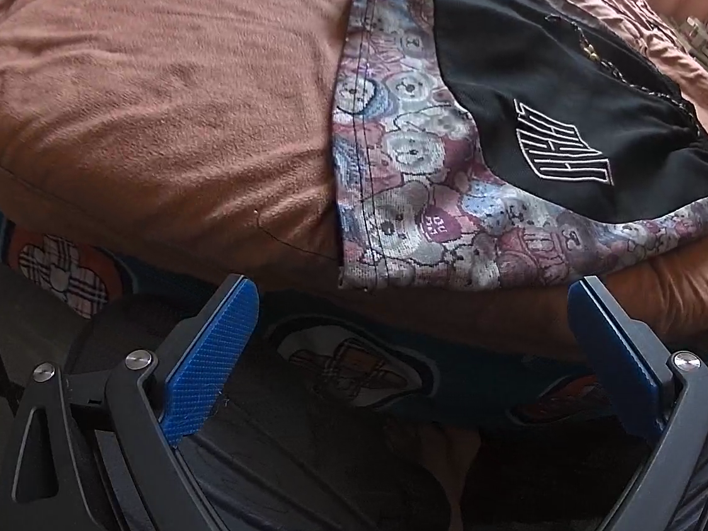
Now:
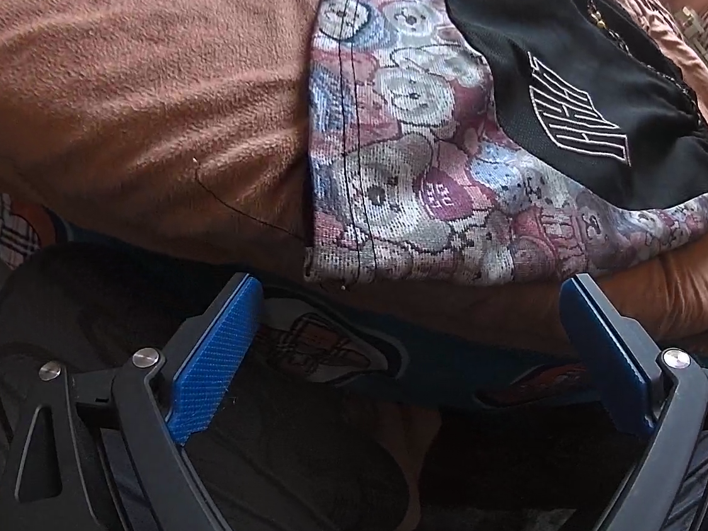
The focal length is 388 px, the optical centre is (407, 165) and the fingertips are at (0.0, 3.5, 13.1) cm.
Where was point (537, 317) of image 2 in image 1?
[530, 320]
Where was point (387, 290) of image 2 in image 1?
[399, 298]
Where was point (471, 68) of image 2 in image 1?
[459, 123]
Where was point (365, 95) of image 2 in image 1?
[375, 156]
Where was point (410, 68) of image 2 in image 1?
[410, 130]
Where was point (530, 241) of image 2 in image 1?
[513, 255]
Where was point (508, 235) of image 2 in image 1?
[494, 251]
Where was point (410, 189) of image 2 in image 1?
[413, 222]
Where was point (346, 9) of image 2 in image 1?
[357, 87]
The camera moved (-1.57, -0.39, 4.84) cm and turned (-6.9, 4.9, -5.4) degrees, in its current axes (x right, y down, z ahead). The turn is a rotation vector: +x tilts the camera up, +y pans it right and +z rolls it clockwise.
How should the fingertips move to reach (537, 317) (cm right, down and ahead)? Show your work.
Match in image 1: (530, 320)
Lens distortion: large, but it has little effect on this depth
Without the rotation = (530, 320) rotated by (6.9, -4.9, 5.4) degrees = (478, 274)
Parallax in x = 478 − 537 = -59 px
Pixels from centre = 478 − 407 = 71 px
Depth = (focal length × move right − pixels from centre × move ahead) ÷ parallax = (388 × (-1.57) − 71 × 4.84) ÷ (-59) = (-609.16 − 343.64) ÷ (-59) = -952.8 ÷ (-59) = 16.1 cm
Right of the camera ≈ 6.0 cm
Down from the camera ≈ 7.0 cm
From the fingertips = (right, down, depth) − fingertips = (6.0, 7.0, 16.1) − (0.0, 3.5, 13.1) = (6.0, 3.5, 3.0) cm
Between the fingers? no
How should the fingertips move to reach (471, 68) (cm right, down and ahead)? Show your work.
Match in image 1: (459, 123)
Lens distortion: small
Without the rotation = (459, 123) rotated by (6.9, -4.9, 5.4) degrees = (432, 79)
Parallax in x = 432 − 471 = -39 px
Pixels from centre = 432 − 407 = 25 px
Depth = (focal length × move right − pixels from centre × move ahead) ÷ parallax = (388 × (-1.57) − 25 × 4.84) ÷ (-39) = (-609.16 − 121) ÷ (-39) = -730.16 ÷ (-39) = 18.7 cm
Right of the camera ≈ 3.2 cm
Down from the camera ≈ -4.8 cm
From the fingertips = (right, down, depth) − fingertips = (3.2, -4.8, 18.7) − (0.0, 3.5, 13.1) = (3.2, -8.3, 5.6) cm
Between the fingers? no
